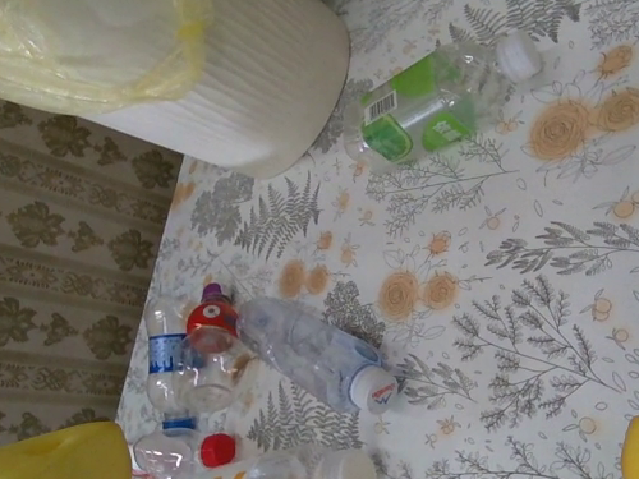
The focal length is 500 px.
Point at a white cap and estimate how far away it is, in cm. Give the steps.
Location: (518, 59)
Opposite edges: (497, 68), (536, 46)
Span in the image = √((536 - 497)² + (68 - 46)²) = 45 px
True span ≈ 3.1 cm
Distance = focal length × true span / span in the image = 500 × 3.1 / 45 = 34.4 cm
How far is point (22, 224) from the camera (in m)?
0.70
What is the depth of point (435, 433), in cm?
34.9
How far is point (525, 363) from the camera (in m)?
0.32
